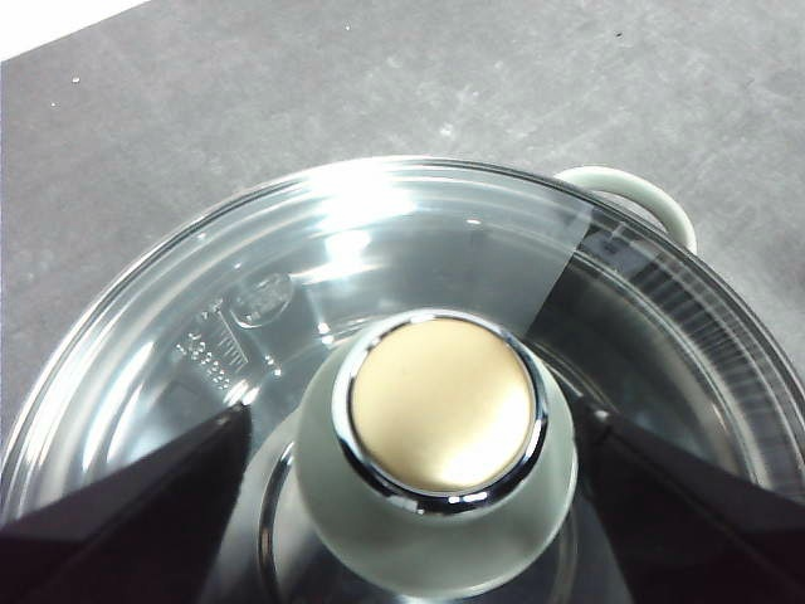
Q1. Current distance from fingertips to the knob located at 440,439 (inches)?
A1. 0.5 in.

